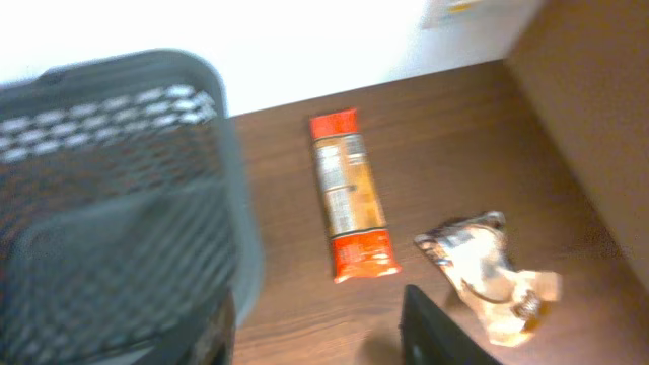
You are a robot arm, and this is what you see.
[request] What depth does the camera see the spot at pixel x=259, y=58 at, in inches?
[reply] The depth is 21.2 in.
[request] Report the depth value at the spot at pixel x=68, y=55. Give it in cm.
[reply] I'd say 44.1 cm.
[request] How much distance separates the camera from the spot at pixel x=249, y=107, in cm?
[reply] The spot at pixel x=249, y=107 sits about 64.9 cm away.
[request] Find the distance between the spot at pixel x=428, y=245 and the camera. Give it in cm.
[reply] Approximately 54.9 cm.
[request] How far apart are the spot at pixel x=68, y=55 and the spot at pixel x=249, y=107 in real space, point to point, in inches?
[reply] Estimated: 11.4 in.
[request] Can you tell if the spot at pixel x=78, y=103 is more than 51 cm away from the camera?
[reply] No
